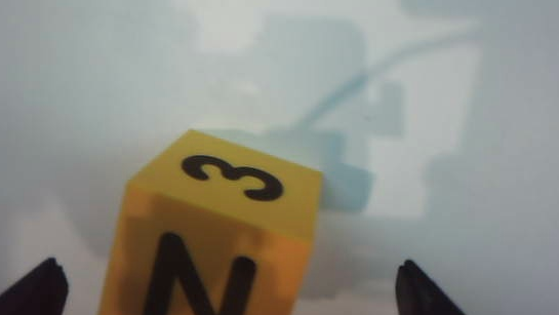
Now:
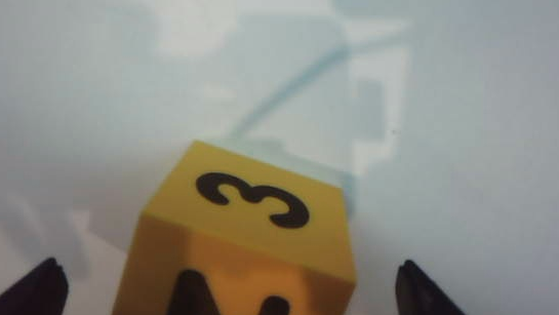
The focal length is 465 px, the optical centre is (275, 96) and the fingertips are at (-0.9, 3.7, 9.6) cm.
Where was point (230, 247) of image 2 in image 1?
[203, 213]
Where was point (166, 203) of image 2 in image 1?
[150, 177]
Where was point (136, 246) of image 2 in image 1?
[123, 212]
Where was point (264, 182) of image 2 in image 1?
[246, 164]
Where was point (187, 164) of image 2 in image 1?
[176, 148]
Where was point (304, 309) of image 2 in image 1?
[269, 268]
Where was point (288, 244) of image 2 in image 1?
[257, 213]
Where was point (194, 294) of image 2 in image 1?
[174, 254]
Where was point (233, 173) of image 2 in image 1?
[218, 156]
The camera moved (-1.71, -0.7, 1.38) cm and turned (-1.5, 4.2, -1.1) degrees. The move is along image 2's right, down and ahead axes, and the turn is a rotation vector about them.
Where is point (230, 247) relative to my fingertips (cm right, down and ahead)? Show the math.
In image 1: (203, 213)
Lens distortion: small
Without the rotation = (203, 213) rotated by (1.5, -4.2, 1.1) degrees = (166, 200)
Shift in x = 166 - 230 = -64 px
Pixels from centre = 166 - 275 = -109 px
Depth = (focal length × move right - pixels from centre × move ahead) / shift = (465 × (-1.71) - (-109) × 1.38) / (-64) = (-795.15 - (-150.42)) / (-64) = -644.73 / (-64) = 10.1 cm
Right of the camera = (x - centre x) × depth / focal length = (230 - 275) × 10.1 / 465 = -1.0 cm
Down from the camera = (y - centre y) × depth / focal length = (247 - 96) × 10.1 / 465 = 3.3 cm
From the fingertips = (right, down, depth) - fingertips = (-1.0, 3.3, 10.1) - (-0.9, 3.7, 9.6) = (-0.1, -0.4, 0.5) cm
Between the fingers? maybe
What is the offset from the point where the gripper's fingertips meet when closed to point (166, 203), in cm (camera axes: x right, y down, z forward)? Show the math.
In image 1: (150, 177)
Lens distortion: small
Without the rotation = (150, 177) rotated by (1.5, -4.2, 1.1) degrees = (112, 163)
Shift in x = 112 - 166 = -54 px
Pixels from centre = 112 - 275 = -163 px
Depth = (focal length × move right - pixels from centre × move ahead) / shift = (465 × (-1.71) - (-163) × 1.38) / (-54) = (-795.15 - (-224.94)) / (-54) = -570.21 / (-54) = 10.6 cm
Right of the camera = (x - centre x) × depth / focal length = (166 - 275) × 10.6 / 465 = -2.5 cm
Down from the camera = (y - centre y) × depth / focal length = (203 - 96) × 10.6 / 465 = 2.4 cm
From the fingertips = (right, down, depth) - fingertips = (-2.5, 2.4, 10.6) - (-0.9, 3.7, 9.6) = (-1.6, -1.3, 1.0) cm
Between the fingers? no
